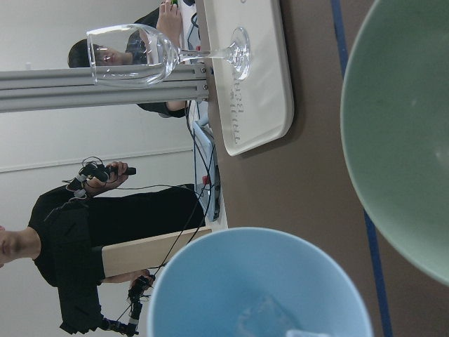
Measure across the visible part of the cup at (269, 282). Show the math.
True span ≈ 9.0 cm
Edges: (156, 282), (352, 282)
Apparent span = 352 - 156 = 196 px
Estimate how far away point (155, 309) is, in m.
0.15
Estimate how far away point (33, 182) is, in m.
2.23
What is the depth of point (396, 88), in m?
0.18
